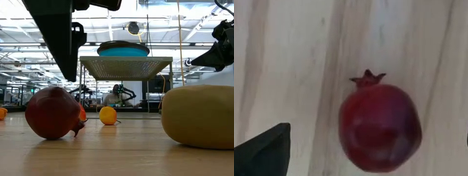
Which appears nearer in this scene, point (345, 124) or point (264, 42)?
point (345, 124)

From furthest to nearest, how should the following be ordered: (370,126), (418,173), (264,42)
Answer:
(418,173), (264,42), (370,126)

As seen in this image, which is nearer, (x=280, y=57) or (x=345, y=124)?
(x=345, y=124)

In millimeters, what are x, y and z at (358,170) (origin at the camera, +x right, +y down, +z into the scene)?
(5, 55, 179)

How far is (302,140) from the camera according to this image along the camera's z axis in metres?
0.17

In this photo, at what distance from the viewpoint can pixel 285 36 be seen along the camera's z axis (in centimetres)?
16.3

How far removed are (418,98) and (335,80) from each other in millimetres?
55

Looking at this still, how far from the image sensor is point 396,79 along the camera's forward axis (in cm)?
17.2

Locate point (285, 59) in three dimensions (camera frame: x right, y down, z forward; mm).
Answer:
(-40, -17, 165)

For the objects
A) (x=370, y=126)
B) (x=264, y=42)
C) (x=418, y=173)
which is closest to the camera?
(x=370, y=126)

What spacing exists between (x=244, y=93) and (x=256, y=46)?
0.098 feet

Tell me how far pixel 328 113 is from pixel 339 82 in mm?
21

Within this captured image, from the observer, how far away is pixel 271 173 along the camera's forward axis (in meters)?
0.09

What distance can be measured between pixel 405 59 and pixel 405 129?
0.06 m

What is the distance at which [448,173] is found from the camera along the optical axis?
184mm

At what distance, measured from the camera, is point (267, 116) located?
16.9cm

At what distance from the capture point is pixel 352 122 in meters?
0.14

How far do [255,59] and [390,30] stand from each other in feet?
0.28

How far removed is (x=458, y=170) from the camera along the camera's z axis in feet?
0.61

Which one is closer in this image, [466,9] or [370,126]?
[370,126]

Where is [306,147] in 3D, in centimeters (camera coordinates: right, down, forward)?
(-2.8, 3.8, 17.4)

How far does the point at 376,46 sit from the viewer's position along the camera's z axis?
0.17 meters

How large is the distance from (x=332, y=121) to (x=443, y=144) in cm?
7.6
